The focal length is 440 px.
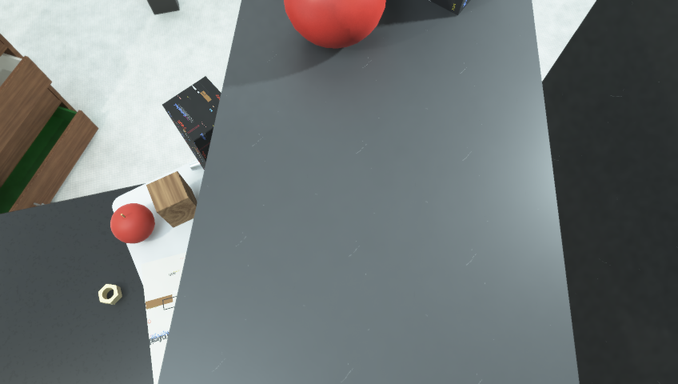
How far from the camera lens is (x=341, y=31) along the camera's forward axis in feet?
1.000

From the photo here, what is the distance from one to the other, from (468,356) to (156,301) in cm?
49.8

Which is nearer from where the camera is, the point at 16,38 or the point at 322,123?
the point at 322,123

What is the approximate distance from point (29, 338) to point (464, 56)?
67.6 centimetres

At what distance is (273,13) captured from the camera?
0.360 meters

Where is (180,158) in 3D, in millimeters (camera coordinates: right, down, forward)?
(-603, -126, 1689)

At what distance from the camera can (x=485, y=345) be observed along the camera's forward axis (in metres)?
0.259

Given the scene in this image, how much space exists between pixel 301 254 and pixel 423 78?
0.161 meters

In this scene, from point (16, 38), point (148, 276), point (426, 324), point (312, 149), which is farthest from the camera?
point (16, 38)

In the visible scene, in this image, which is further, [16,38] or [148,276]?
[16,38]

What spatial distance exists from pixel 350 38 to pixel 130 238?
1.575ft

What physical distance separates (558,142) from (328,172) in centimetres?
57.3

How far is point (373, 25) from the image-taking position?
12.42 inches

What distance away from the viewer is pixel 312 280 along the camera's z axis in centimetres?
27.4

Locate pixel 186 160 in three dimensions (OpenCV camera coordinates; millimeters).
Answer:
(-578, -120, 1686)

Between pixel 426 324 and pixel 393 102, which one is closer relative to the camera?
pixel 426 324

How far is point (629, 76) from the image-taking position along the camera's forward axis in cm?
55.9

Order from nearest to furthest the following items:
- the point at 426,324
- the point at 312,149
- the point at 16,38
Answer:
the point at 426,324, the point at 312,149, the point at 16,38

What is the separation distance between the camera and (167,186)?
2.093ft

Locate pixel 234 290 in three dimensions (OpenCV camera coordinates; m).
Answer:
(-0.064, 0.060, 0.272)

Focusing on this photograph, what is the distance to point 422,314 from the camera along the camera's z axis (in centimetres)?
26.6

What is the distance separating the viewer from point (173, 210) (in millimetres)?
643

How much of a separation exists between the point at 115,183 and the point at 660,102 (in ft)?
5.424
